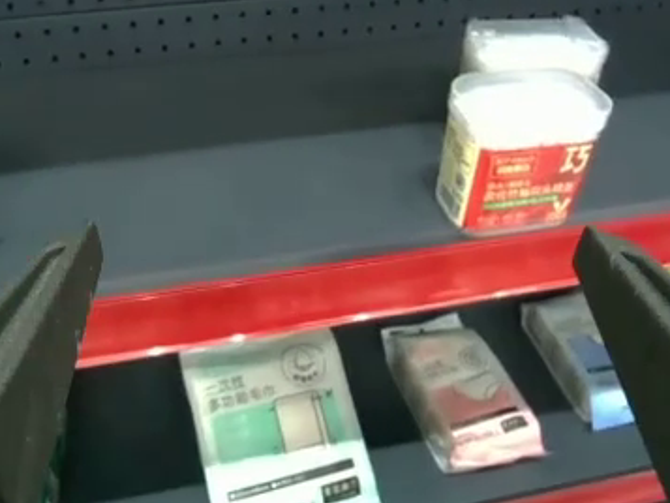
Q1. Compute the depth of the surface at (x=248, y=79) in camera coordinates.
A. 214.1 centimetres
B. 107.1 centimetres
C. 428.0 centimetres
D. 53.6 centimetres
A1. D

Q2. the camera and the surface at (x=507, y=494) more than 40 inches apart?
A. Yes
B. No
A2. B

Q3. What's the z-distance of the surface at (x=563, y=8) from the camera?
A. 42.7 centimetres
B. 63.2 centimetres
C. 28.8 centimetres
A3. B

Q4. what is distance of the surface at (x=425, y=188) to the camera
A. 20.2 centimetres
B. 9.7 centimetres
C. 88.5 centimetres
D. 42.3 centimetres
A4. D

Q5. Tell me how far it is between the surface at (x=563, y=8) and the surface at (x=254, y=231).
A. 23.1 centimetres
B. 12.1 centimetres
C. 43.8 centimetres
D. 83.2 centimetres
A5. C

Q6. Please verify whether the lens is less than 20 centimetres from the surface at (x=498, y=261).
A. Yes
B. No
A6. B

